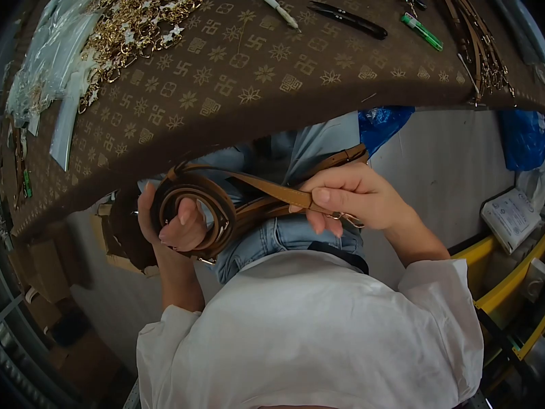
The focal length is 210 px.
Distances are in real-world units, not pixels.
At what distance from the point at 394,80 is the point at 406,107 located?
0.675 metres

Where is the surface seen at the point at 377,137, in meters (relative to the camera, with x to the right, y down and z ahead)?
(0.449, -0.290, 0.783)

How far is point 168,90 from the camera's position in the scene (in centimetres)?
20.7

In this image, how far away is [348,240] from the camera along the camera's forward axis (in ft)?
1.221

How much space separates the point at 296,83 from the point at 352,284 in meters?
0.223

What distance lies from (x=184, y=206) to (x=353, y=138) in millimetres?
356

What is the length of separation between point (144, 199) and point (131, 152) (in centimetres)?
11.3

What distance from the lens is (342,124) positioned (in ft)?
1.240

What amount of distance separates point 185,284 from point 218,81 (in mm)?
274

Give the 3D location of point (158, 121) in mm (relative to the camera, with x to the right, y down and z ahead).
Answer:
(-141, -102, 217)

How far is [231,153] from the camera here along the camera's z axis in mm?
662

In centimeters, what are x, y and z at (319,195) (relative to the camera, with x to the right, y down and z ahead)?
(4.2, -0.8, 18.1)

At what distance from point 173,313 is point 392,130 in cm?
93.7

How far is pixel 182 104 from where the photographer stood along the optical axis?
0.211 metres

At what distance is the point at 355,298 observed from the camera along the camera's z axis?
0.181m

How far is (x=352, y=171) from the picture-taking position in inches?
7.11

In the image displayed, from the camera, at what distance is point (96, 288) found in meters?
1.058

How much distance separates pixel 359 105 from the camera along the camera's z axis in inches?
9.67
